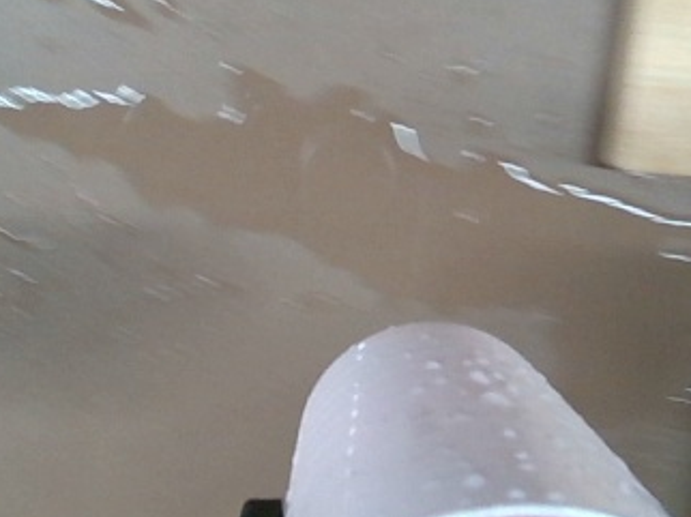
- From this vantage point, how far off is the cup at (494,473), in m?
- 0.12m
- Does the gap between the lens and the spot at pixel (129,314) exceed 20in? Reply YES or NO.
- NO
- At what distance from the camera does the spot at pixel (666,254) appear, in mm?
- 366mm
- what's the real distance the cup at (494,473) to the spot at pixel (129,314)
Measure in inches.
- 11in
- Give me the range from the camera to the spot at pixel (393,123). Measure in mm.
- 345mm
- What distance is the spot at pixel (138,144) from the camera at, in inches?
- 13in
